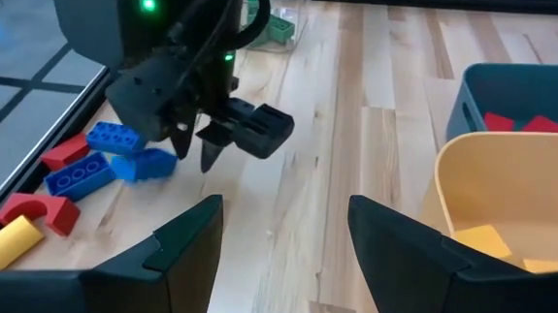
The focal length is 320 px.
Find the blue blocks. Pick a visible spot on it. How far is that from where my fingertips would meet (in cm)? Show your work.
Where the fingertips would meet: pixel (288, 209), depth: about 11.0 cm
Blue blocks: pixel (102, 160), depth: about 35.6 cm
Ahead = object depth - fingertip depth = 35.6 - 11.0 = 24.6 cm
Right of the fingertips: about -18.9 cm
Down from the fingertips: about -1.3 cm
Distance = sqrt(ahead^2 + right^2 + down^2) = sqrt(24.6^2 + (-18.9)^2 + (-1.3)^2) = 31.0 cm
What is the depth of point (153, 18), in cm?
18.4
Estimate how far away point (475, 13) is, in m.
0.564
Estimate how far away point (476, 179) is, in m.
0.263
